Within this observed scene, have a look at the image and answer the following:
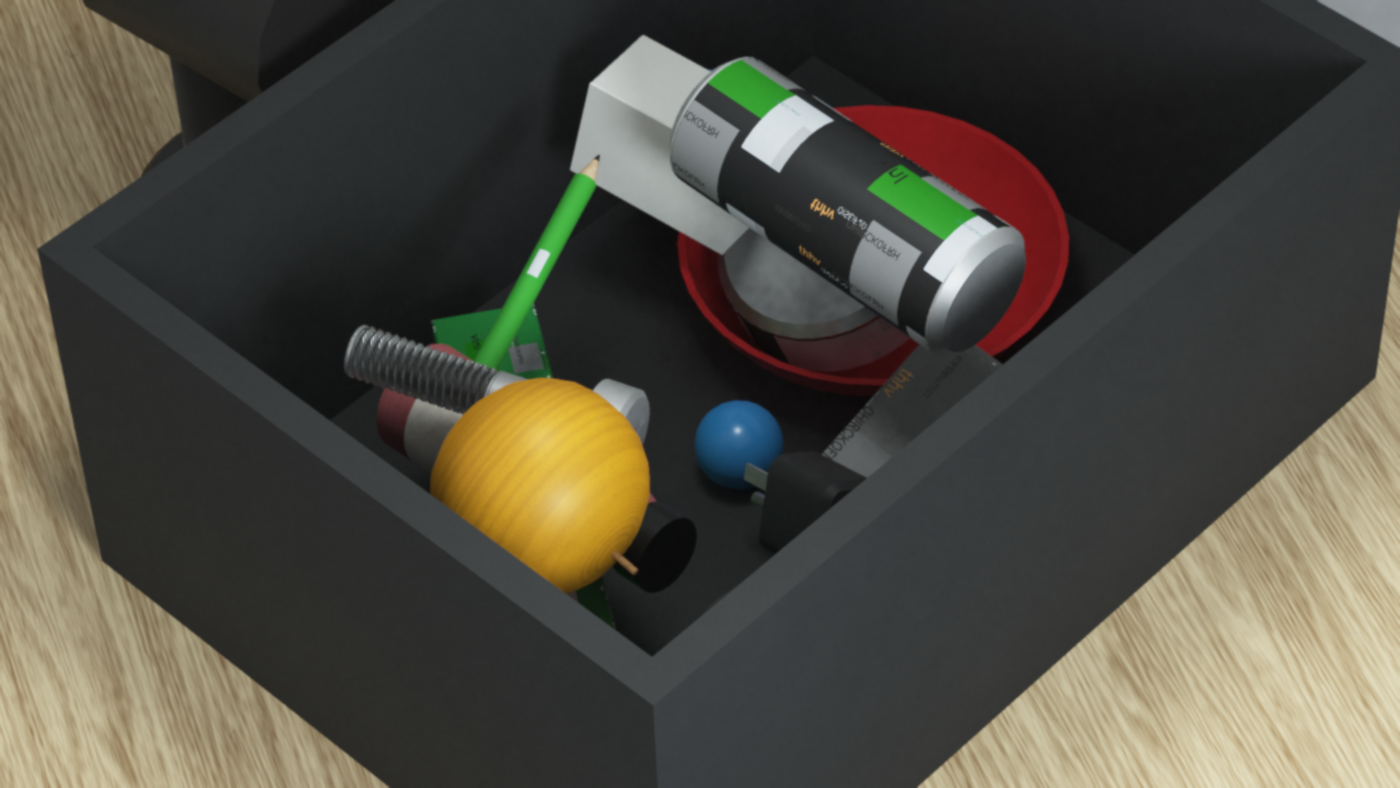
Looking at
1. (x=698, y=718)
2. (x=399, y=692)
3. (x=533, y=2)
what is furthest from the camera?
(x=533, y=2)

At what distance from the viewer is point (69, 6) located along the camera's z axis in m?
1.773

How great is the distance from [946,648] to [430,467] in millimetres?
204

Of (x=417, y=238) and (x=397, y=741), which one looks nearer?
(x=397, y=741)

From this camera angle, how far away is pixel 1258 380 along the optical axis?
1.522m

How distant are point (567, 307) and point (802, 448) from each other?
12.1 centimetres

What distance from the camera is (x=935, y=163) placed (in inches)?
65.25

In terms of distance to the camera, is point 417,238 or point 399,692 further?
point 417,238

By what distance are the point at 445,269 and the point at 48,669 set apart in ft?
0.735

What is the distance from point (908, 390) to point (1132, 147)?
0.483 feet

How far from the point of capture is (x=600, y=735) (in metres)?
1.332

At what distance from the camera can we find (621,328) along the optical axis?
163.2cm

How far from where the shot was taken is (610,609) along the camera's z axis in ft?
4.843

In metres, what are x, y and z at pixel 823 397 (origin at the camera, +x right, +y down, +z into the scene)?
(0.048, 0.001, 1.604)

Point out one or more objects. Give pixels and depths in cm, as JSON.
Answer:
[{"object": "ball", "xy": [737, 442], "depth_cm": 154.9}, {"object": "pen", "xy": [538, 267], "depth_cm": 150.2}]

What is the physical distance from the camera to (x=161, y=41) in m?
1.541

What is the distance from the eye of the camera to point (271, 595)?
146.2cm

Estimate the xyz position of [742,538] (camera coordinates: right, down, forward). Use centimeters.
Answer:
(1.6, 5.5, 155.6)
